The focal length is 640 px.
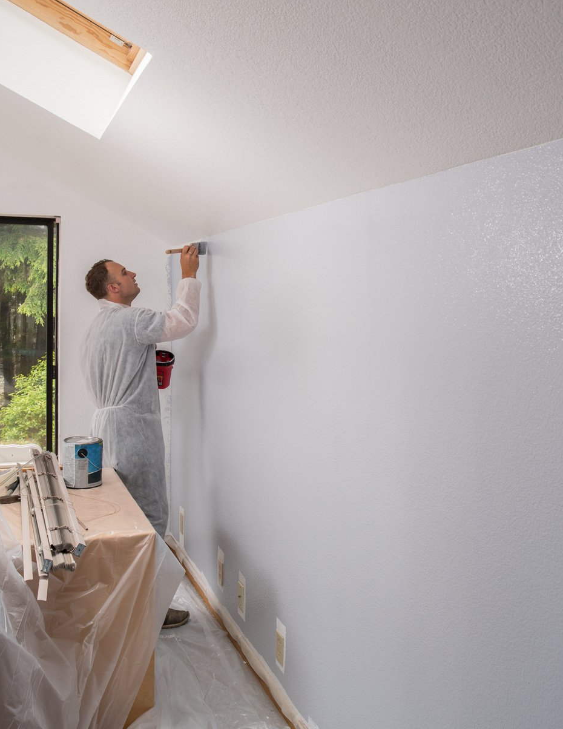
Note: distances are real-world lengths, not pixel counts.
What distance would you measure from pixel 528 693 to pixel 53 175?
121 inches

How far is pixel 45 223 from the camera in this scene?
338cm

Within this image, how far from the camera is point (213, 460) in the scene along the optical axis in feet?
9.07

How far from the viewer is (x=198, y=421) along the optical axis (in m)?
2.99

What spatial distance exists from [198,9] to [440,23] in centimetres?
48

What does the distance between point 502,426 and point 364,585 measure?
644mm

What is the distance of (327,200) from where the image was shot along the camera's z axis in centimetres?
166

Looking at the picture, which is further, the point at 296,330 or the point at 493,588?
the point at 296,330

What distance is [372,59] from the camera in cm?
101

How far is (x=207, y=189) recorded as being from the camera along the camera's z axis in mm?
2106

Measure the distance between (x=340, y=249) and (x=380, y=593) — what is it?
0.83 metres

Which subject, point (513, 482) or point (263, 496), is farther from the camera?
point (263, 496)

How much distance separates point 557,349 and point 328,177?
0.74m

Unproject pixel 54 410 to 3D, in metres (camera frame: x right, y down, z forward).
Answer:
(-1.22, 0.25, 3.46)

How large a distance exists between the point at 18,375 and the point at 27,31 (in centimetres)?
190

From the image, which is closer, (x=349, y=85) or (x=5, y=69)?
(x=349, y=85)

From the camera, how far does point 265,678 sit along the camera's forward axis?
2.15 meters

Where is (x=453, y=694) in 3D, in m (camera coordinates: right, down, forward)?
(0.33, 0.63, 1.22)

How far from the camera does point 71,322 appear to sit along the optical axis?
135 inches

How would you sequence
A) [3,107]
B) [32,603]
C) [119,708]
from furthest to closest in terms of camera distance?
[3,107]
[119,708]
[32,603]

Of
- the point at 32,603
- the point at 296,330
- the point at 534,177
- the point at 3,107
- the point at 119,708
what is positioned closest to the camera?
the point at 534,177

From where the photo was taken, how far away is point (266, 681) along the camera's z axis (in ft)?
7.01

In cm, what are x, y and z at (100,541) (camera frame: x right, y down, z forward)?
(-46, 45, 162)
